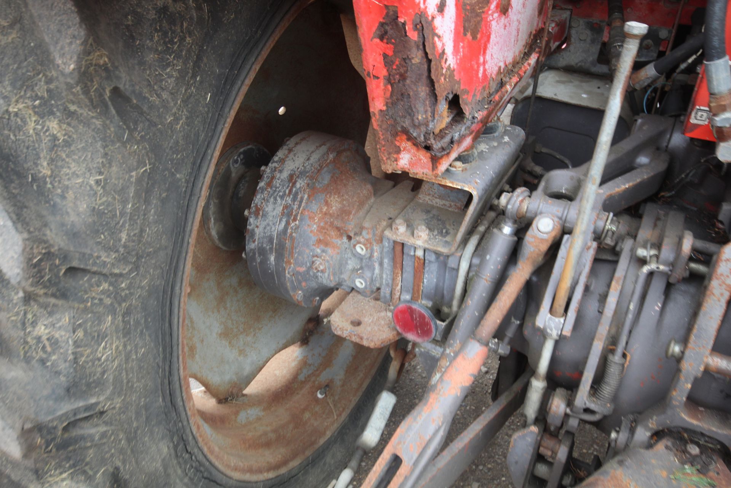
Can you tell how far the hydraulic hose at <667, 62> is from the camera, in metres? Its depth is about 1.31 m.
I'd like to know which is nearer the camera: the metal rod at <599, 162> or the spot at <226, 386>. It looks like the metal rod at <599, 162> is nearer.
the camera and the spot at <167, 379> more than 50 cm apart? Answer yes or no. yes
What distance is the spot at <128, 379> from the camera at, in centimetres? Estimated at 108 cm.
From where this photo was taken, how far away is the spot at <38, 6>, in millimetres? 870 mm from the camera.
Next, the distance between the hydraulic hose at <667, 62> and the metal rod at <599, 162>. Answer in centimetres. About 38 cm.
